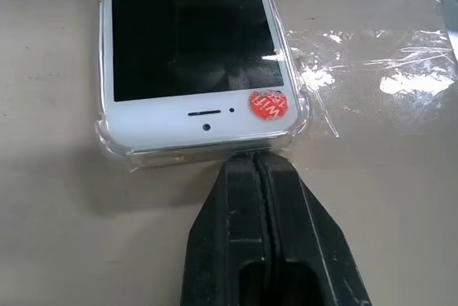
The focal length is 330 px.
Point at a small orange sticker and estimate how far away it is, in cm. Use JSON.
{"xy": [269, 104], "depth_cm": 9.5}
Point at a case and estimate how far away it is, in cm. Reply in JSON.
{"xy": [109, 140], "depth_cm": 8.9}
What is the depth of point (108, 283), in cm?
8.2
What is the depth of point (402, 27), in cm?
12.2
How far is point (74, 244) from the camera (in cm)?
8.7
